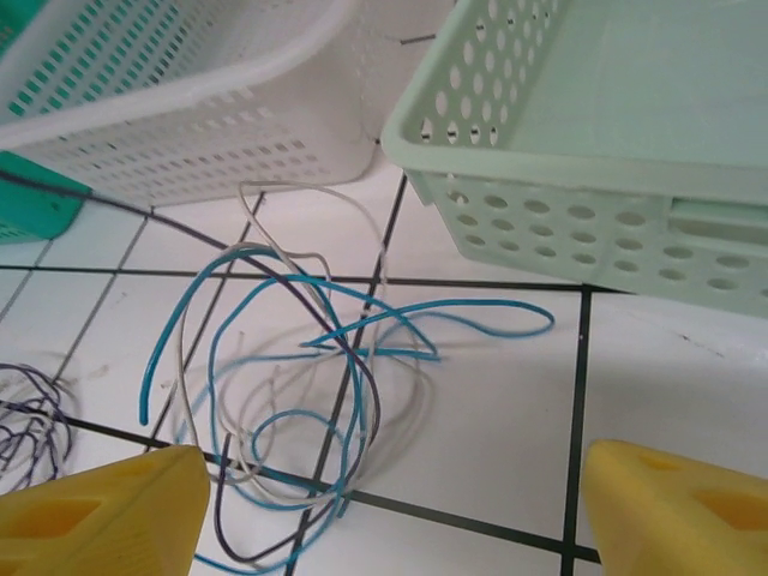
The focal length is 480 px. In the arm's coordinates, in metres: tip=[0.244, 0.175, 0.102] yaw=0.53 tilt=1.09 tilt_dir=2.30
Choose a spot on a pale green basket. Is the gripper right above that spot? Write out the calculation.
Pale green basket: pixel (582, 138)
Going straight down, the gripper lands at: (489, 531)
Offset right in the image ≈ 0.072 m
Offset up in the image ≈ 0.172 m
Image right, in the arm's axes = (cos(yaw), sin(yaw)) = (cos(0.53), sin(0.53)) = (0.863, 0.506)
Image up, in the arm's axes = (-sin(yaw), cos(yaw)) = (-0.506, 0.863)
Move = offset right · image right + offset up · image up = 0.072 · (0.863, 0.506) + 0.172 · (-0.506, 0.863) = (-0.025, 0.185) m
New position = tip + move = (0.244, 0.175) + (-0.025, 0.185) = (0.219, 0.360) m
Distance to move = √((-0.025)² + 0.185²) = 0.187 m
Lined up (within 0.02 m)? 0.187 ≥ 0.02, so no
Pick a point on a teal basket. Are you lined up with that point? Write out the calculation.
Teal basket: pixel (33, 215)
Going straight down, the gripper lands at: (489, 531)
Offset right in the image ≈ -0.302 m
Offset up in the image ≈ 0.222 m
Image right, in the arm's axes = (cos(yaw), sin(yaw)) = (cos(0.53), sin(0.53)) = (0.863, 0.506)
Image up, in the arm's axes = (-sin(yaw), cos(yaw)) = (-0.506, 0.863)
Move = offset right · image right + offset up · image up = -0.302 · (0.863, 0.506) + 0.222 · (-0.506, 0.863) = (-0.373, 0.039) m
New position = tip + move = (0.244, 0.175) + (-0.373, 0.039) = (-0.129, 0.214) m
Distance to move = √((-0.373)² + 0.039²) = 0.375 m
Lined up (within 0.02 m)? 0.375 ≥ 0.02, so no
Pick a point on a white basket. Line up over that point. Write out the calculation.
White basket: pixel (159, 102)
Going straight down, the gripper lands at: (489, 531)
Offset right in the image ≈ -0.094 m
Offset up in the image ≈ 0.151 m
Image right, in the arm's axes = (cos(yaw), sin(yaw)) = (cos(0.53), sin(0.53)) = (0.863, 0.506)
Image up, in the arm's axes = (-sin(yaw), cos(yaw)) = (-0.506, 0.863)
Move = offset right · image right + offset up · image up = -0.094 · (0.863, 0.506) + 0.151 · (-0.506, 0.863) = (-0.158, 0.083) m
New position = tip + move = (0.244, 0.175) + (-0.158, 0.083) = (0.086, 0.258) m
Distance to move = √((-0.158)² + 0.083²) = 0.178 m
Lined up before the move (within 0.02 m)? 0.178 ≥ 0.02, so no
